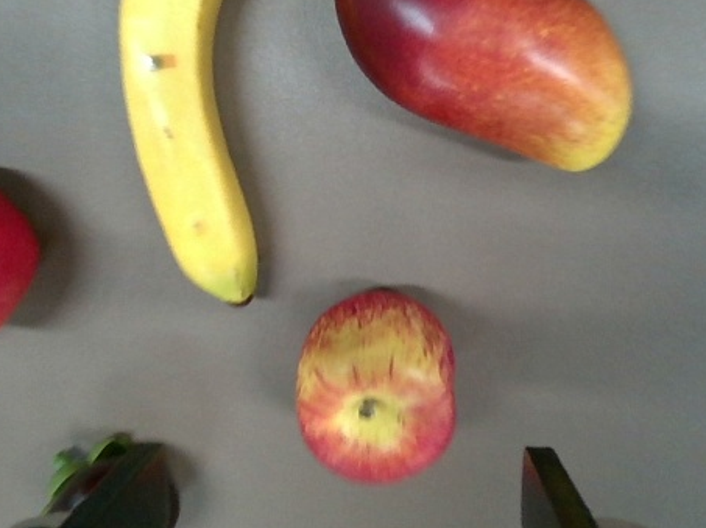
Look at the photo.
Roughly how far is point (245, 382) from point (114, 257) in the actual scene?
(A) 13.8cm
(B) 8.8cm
B
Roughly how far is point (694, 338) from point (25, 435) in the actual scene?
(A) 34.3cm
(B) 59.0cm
A
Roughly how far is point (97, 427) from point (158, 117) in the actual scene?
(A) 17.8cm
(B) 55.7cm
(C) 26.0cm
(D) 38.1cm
A
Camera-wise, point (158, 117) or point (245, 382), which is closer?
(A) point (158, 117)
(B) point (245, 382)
A
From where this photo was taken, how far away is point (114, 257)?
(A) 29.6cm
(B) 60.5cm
A
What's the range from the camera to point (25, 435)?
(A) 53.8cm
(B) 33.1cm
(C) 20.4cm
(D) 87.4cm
B
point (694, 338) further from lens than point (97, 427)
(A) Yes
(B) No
B
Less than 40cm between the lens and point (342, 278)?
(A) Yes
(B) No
A
